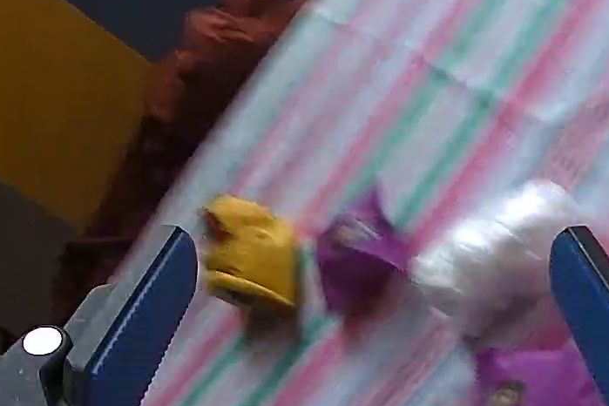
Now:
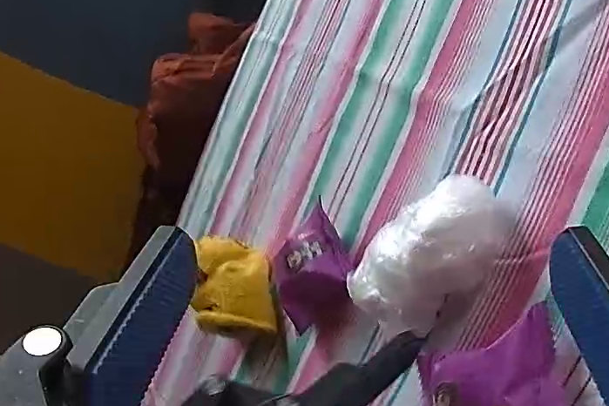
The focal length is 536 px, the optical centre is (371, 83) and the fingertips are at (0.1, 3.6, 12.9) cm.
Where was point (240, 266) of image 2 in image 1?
[267, 233]
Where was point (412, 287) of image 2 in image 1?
[491, 282]
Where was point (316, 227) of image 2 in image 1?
[372, 209]
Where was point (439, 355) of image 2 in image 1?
[503, 352]
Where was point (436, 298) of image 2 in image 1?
[509, 296]
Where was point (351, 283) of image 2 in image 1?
[417, 269]
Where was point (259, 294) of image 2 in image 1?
[281, 267]
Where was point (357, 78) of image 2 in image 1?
[431, 74]
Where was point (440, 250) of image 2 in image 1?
[527, 249]
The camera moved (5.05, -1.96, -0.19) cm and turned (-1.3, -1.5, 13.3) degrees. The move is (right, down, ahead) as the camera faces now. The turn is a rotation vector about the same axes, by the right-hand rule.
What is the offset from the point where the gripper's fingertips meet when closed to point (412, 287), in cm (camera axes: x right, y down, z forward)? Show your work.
In image 1: (491, 282)
Lens distortion: noticeable, but triangulation still works here
With the camera's turn undone = (491, 282) rotated by (1.3, 1.5, -13.3) degrees = (546, 235)
Shift in x = 546 − 412 = 134 px
Pixels from centre = 546 − 371 = 175 px
Depth = (focal length × move right − pixels from centre × move ahead) / shift = (536 × 5.05 − 175 × (-0.19)) / 134 = (2706.8 − (-33.25)) / 134 = 2740.05 / 134 = 20.4 cm
Right of the camera ≈ 1.7 cm
Down from the camera ≈ 8.2 cm
Offset = (right, down, depth) − fingertips = (1.7, 8.2, 20.4) − (0.1, 3.6, 12.9) = (1.6, 4.6, 7.5) cm
Is that point where the fingertips would close? no
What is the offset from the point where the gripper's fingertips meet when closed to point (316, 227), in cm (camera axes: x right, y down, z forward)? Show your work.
In image 1: (372, 209)
Lens distortion: small
With the camera's turn undone = (372, 209) rotated by (1.3, 1.5, -13.3) degrees = (413, 191)
Shift in x = 413 − 316 = 97 px
Pixels from centre = 413 − 371 = 42 px
Depth = (focal length × move right − pixels from centre × move ahead) / shift = (536 × 5.05 − 42 × (-0.19)) / 97 = (2706.8 − (-7.98)) / 97 = 2714.78 / 97 = 28.0 cm
Right of the camera ≈ -2.9 cm
Down from the camera ≈ 7.8 cm
Offset = (right, down, depth) − fingertips = (-2.9, 7.8, 28.0) − (0.1, 3.6, 12.9) = (-3.0, 4.2, 15.1) cm
Is that point where the fingertips would close? no
